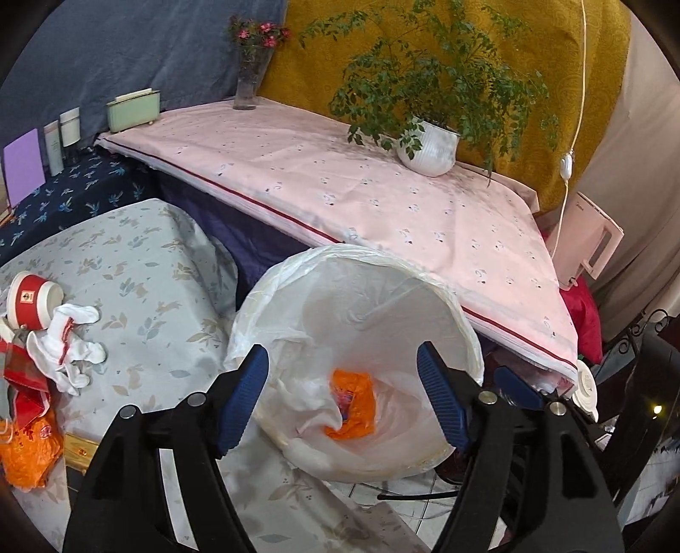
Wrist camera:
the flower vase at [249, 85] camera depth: 30.6 inches
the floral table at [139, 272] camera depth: 9.6 inches
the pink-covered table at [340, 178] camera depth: 18.3 inches
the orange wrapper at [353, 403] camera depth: 15.3 inches
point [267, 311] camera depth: 9.9 inches
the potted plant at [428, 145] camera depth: 21.3 inches
